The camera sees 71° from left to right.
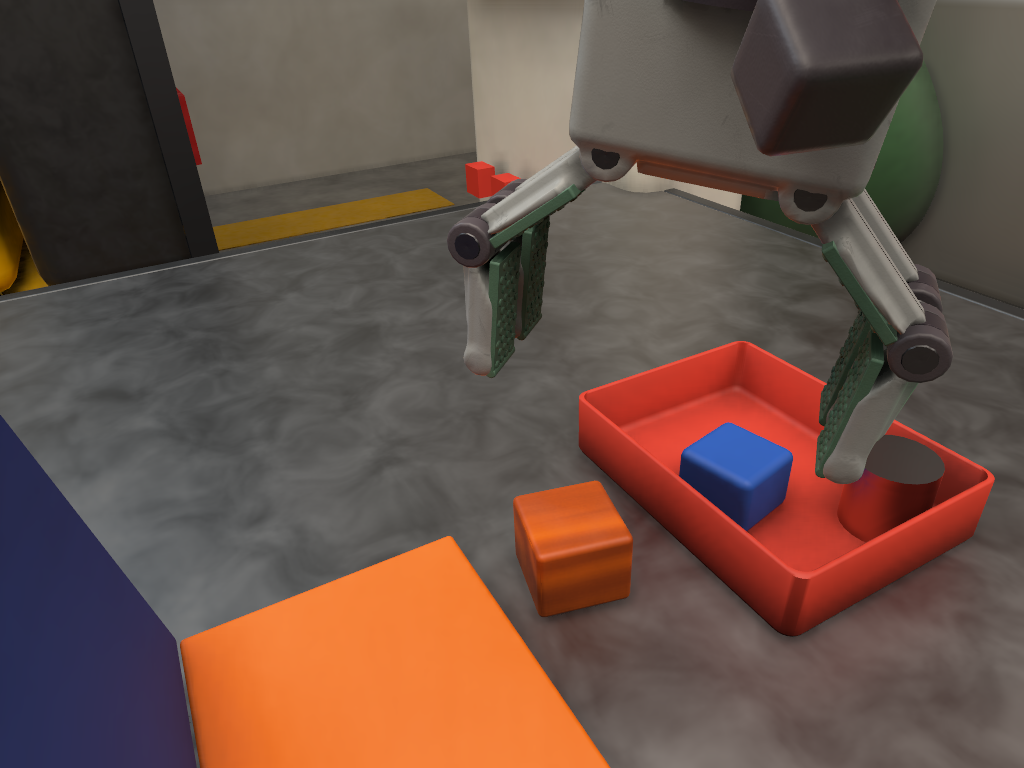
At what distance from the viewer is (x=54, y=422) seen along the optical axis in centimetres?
63.0

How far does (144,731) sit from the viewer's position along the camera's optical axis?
0.28m

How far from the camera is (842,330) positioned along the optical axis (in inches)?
28.25

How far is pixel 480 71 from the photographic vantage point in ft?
4.91

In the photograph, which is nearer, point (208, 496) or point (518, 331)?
point (518, 331)

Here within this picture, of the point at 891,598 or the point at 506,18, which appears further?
the point at 506,18

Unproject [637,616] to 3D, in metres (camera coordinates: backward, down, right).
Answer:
(-0.420, 0.137, 0.074)

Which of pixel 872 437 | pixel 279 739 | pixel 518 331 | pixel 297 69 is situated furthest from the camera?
pixel 297 69

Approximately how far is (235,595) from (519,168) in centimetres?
118.2

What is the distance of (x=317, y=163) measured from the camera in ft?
15.18

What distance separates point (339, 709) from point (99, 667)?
11.5 cm

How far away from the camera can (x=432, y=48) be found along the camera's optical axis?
15.273 feet

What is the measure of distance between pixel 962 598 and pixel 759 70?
0.41 meters

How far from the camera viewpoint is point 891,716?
1.179 ft

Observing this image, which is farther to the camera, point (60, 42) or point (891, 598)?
point (60, 42)

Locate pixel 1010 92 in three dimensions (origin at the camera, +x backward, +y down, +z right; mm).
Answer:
(-1081, -441, 754)

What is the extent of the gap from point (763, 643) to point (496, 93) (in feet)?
4.28

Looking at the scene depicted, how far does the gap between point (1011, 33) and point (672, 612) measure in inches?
43.98

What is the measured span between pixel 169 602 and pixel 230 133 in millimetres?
4454

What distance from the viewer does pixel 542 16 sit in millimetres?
1240

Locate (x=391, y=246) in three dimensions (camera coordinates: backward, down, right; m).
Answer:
(-0.984, -0.189, -0.166)

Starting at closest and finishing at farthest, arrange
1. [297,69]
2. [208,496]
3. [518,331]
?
[518,331]
[208,496]
[297,69]

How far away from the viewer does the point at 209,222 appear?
5.389ft
